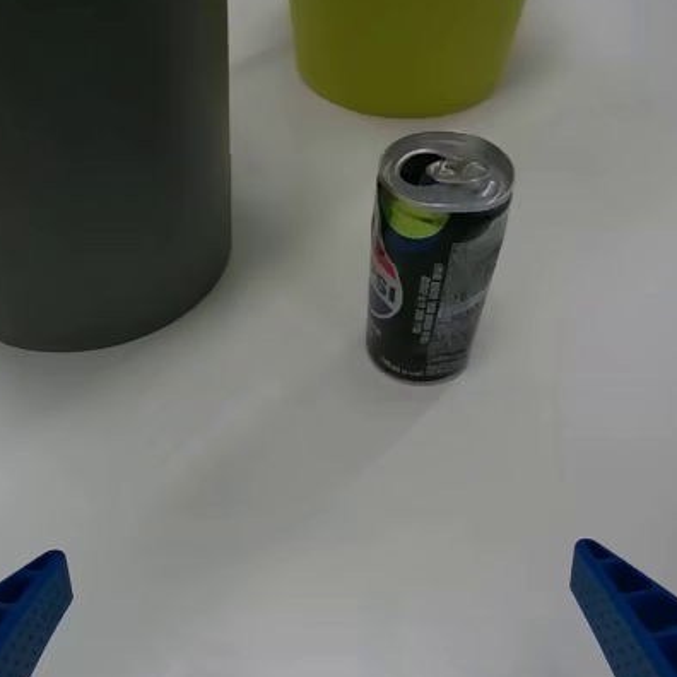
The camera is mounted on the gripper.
Prompt: From this photo, how wide is the can in cm? Tell me briefly.
Response: 5.1 centimetres, roughly.

Prompt: The can — real length in cm? Answer in a sentence.
Response: I make the can about 11.0 centimetres.

